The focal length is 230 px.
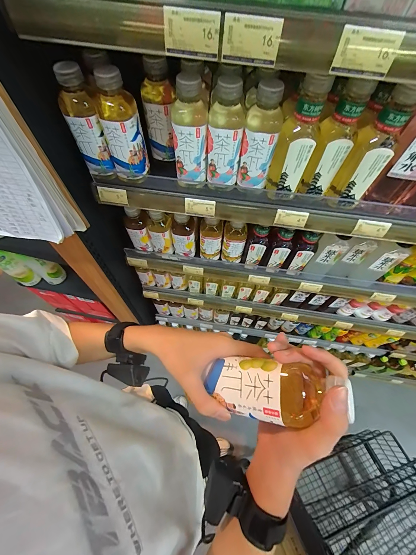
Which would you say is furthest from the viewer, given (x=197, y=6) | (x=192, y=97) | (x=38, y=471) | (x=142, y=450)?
(x=192, y=97)

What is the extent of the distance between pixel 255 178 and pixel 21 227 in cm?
45.5

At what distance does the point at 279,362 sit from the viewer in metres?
0.245

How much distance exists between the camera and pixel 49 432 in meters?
0.224

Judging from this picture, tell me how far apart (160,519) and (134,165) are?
55.3 centimetres

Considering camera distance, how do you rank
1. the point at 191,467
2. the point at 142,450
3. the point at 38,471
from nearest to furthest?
the point at 38,471 → the point at 142,450 → the point at 191,467

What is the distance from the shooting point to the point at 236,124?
1.359ft

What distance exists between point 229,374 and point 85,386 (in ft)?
0.718

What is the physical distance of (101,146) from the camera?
44.6cm

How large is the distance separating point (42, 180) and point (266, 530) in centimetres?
54.2

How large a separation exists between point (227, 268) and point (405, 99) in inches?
19.84

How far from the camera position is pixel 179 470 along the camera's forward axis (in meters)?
0.397

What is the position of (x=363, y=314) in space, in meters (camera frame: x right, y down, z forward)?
(0.597, 0.142, 0.891)

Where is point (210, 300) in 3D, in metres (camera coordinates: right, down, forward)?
(0.011, 0.093, 0.945)

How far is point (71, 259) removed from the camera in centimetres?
63.8

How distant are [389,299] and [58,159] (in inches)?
37.89

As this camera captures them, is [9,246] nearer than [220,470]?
No

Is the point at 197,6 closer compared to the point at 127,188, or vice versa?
the point at 197,6

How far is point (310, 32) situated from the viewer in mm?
262

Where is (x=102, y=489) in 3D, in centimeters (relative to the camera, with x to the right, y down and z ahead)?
(-10.0, 20.0, 22.0)

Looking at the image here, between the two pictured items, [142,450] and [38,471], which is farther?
[142,450]

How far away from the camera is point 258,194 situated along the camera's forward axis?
1.591 feet

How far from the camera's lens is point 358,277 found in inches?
26.62
